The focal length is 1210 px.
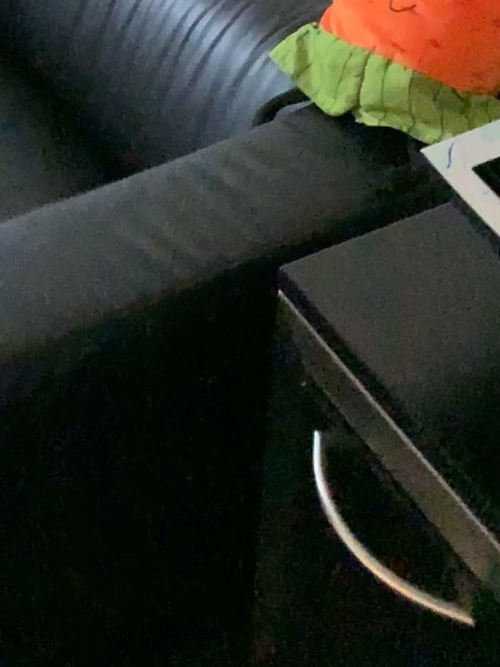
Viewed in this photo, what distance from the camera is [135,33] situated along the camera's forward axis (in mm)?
1563

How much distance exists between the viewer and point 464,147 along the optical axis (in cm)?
70

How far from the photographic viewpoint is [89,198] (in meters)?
1.21

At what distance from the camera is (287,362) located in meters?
0.93

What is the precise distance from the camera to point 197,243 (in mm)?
1136

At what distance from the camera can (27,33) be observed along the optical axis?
176cm

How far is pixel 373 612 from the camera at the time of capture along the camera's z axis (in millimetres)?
823

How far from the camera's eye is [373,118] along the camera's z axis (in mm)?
1249

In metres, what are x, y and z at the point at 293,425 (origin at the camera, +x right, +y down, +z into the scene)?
(0.03, 0.07, 0.89)

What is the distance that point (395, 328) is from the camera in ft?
2.39

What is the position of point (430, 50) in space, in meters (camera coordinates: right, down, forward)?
(0.18, -0.28, 1.20)
